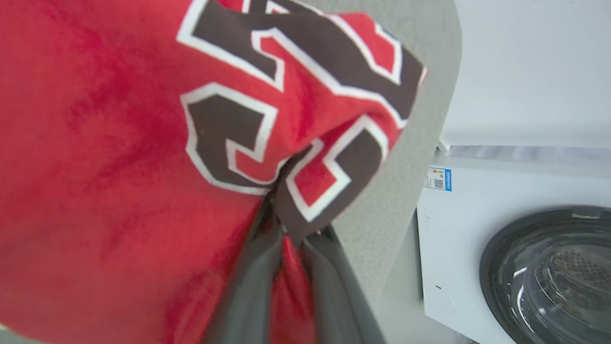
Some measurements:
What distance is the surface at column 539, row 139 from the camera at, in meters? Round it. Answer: About 0.78 m.
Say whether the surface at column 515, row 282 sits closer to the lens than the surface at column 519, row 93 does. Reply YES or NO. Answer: NO.
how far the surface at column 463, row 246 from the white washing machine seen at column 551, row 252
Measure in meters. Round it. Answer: About 0.25 m.
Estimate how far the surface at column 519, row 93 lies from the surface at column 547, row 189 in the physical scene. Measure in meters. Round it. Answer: About 0.27 m.
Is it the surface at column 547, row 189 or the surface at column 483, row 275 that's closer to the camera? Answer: The surface at column 547, row 189.
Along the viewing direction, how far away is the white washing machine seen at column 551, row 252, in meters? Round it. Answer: About 0.75 m.
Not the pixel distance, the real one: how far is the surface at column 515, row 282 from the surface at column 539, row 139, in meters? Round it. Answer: About 0.40 m.
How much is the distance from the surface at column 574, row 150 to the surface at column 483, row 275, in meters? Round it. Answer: About 0.43 m.
